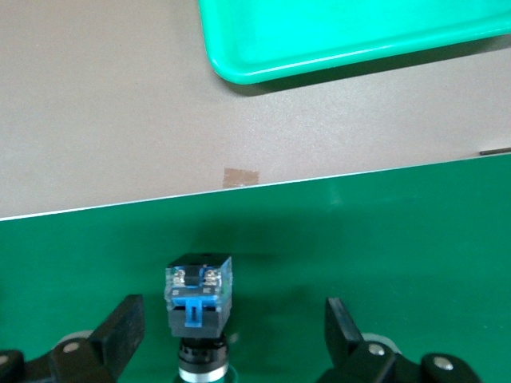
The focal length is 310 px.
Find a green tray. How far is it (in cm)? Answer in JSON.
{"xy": [259, 40], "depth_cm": 24.7}
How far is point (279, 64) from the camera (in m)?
0.23
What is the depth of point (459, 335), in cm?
17.9
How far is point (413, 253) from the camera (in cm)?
17.9
